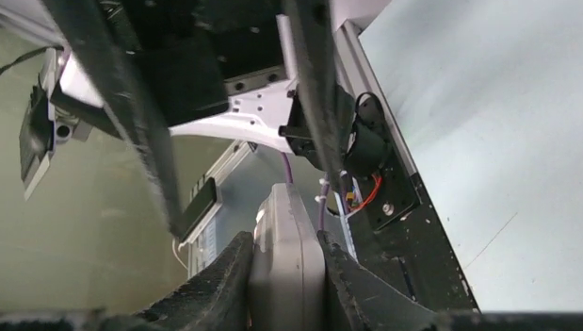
### Can you tell if the surface at (535, 9) is more than 8 in away from the camera? Reply YES or NO.
YES.

### How far away from the viewer does the surface at (236, 222) sit?
Approximately 31.8 in.

### Looking at this photo, what's the depth of the surface at (484, 106)?
The depth is 17.7 in.

### Which is at less depth: the surface at (187, 21) or the surface at (107, 21)?
The closer one is the surface at (107, 21).

### Distance from camera: which is greater, the surface at (218, 124) or the surface at (387, 317)?
the surface at (218, 124)

